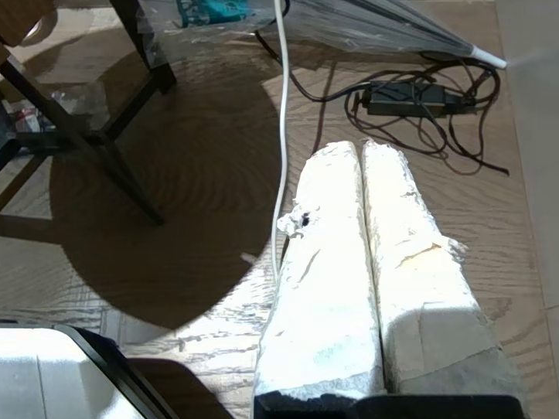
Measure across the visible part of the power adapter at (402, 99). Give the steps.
Physical size ~ 14.9 cm
Opposite edges: (363, 99), (464, 99)
Size in pixels = 464 - 363 = 101 px
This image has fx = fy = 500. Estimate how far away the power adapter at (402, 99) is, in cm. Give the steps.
Distance = focal length * physical size / size in pixels = 500 * 14.9 / 101 = 73.8 cm
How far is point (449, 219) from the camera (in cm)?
67.7
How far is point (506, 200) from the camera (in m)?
0.681
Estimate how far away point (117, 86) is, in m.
0.818
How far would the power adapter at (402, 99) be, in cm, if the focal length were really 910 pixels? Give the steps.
Distance = focal length * physical size / size in pixels = 910 * 14.9 / 101 = 134.2 cm
